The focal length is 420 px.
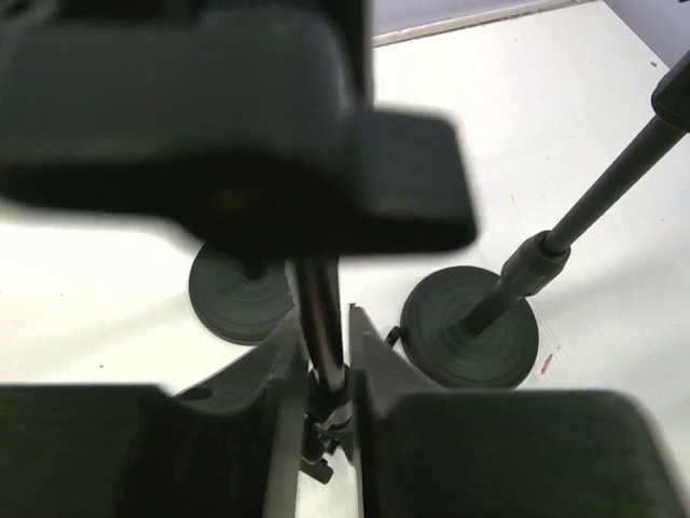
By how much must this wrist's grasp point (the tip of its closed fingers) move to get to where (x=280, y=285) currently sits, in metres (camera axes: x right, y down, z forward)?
(-0.047, -0.002, 0.189)

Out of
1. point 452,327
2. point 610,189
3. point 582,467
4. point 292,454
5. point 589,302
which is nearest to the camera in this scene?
point 582,467

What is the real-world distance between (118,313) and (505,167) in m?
0.38

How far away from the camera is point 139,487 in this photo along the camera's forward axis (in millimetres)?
34

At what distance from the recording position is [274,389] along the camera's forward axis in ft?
0.26

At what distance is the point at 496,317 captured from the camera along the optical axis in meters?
0.29

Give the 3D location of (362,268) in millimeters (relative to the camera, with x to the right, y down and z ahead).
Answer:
(13, 3, 366)

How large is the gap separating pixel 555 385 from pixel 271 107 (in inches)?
13.96

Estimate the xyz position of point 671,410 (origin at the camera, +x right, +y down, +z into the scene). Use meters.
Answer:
(0.250, 0.113, 0.323)

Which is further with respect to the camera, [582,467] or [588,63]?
[588,63]

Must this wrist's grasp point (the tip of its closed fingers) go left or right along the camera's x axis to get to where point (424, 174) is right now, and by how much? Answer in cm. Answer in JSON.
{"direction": "right", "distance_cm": 1.6}

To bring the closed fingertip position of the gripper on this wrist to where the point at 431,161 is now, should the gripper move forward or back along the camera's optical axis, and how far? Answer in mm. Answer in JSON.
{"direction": "back", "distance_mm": 93}

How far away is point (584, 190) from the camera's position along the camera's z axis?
41.3 cm

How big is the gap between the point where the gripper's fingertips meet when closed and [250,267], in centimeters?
20.0

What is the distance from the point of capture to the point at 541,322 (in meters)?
0.35

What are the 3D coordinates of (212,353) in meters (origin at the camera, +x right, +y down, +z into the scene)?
(-0.106, 0.070, 0.329)

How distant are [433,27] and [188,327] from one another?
1.475 feet

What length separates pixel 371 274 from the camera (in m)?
0.36

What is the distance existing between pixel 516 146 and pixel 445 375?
25.7cm

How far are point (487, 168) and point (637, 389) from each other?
23.1cm

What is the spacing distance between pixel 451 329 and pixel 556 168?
21.9cm

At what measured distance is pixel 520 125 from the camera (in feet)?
1.47

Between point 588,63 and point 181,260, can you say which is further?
point 588,63

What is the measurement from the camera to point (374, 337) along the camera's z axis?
11.2 cm

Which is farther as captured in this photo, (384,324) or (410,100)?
(410,100)

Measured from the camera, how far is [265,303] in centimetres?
33.2

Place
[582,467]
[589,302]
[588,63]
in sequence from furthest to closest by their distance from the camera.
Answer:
[588,63]
[589,302]
[582,467]
